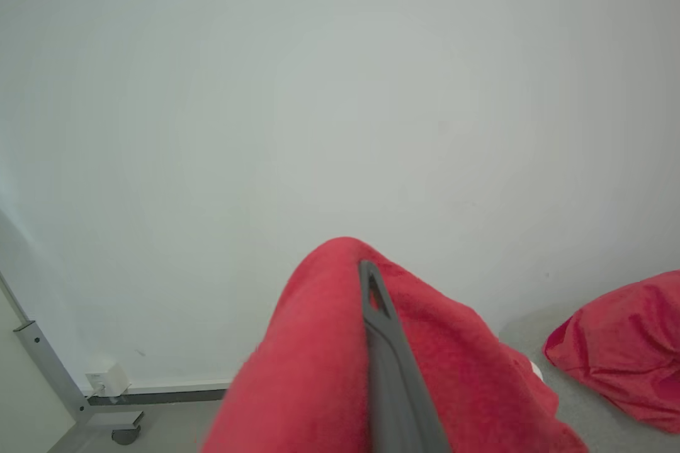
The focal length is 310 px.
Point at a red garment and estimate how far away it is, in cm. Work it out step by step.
Pixel: (672, 321)
Opposite edges: (649, 278), (661, 428)
Span in pixels = √((661 - 649)² + (428 - 278)²) = 150 px
True span ≈ 11.6 cm
Depth = focal length × true span / span in pixels = 310 × 11.6 / 150 = 24.0 cm
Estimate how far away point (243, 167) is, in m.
0.621
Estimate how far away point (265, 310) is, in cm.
74.4
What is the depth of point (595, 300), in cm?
29.6
